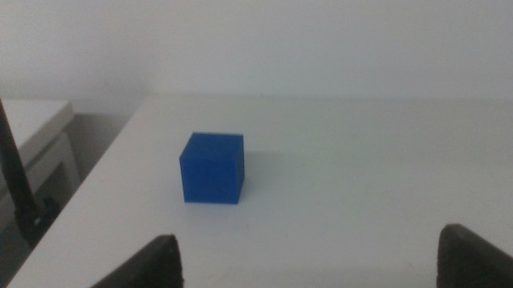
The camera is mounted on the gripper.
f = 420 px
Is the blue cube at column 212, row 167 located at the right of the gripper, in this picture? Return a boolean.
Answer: False
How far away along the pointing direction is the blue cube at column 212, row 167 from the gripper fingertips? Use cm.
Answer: 25.8 cm.
